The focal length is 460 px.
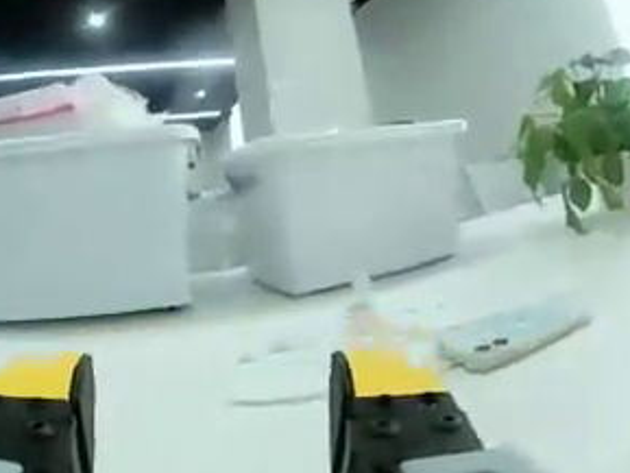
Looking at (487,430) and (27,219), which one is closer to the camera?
(487,430)

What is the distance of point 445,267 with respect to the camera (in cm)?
76.1

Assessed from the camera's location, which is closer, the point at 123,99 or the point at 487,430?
the point at 487,430

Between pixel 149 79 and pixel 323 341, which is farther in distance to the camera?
pixel 149 79

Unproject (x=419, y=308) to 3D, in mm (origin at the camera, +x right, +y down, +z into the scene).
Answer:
(130, 91, 555)

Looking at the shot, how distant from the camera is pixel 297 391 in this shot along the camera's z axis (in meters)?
0.36

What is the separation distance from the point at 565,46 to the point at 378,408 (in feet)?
9.78

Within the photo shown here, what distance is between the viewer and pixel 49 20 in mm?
3387

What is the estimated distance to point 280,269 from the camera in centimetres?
71.5

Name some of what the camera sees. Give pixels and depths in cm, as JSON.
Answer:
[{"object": "potted plant", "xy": [607, 136], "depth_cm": 68.5}, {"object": "keyboard", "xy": [515, 330], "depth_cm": 37.4}]

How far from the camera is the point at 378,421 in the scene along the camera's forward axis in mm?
88

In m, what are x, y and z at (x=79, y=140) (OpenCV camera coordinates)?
(-0.316, -0.122, 0.552)

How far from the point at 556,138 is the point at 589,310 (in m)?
0.51

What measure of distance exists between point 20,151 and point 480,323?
0.60 meters

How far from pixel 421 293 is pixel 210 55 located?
4756 millimetres

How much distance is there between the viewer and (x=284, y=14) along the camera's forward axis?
9.335 feet

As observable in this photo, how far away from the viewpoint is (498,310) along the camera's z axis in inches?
19.08

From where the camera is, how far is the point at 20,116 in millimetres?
565
